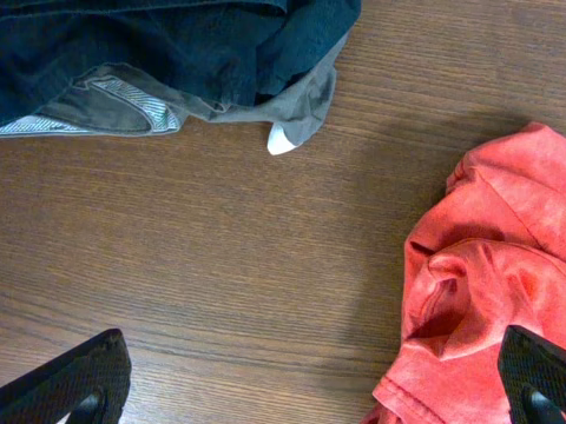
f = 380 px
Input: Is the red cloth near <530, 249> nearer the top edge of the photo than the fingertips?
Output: Yes.
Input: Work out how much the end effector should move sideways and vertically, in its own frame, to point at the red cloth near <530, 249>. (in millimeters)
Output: To line the gripper up with the red cloth near <530, 249> in its own frame, it should move 117 mm to the right and 37 mm down.
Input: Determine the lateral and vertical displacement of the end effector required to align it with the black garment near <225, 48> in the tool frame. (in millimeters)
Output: Shift 41 mm to the left and 63 mm up.
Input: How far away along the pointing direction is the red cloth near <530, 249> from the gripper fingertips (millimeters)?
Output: 107 mm forward.
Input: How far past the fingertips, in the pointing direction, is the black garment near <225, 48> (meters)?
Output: The black garment near <225, 48>: 0.120 m.
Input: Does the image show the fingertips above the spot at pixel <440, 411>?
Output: Yes.
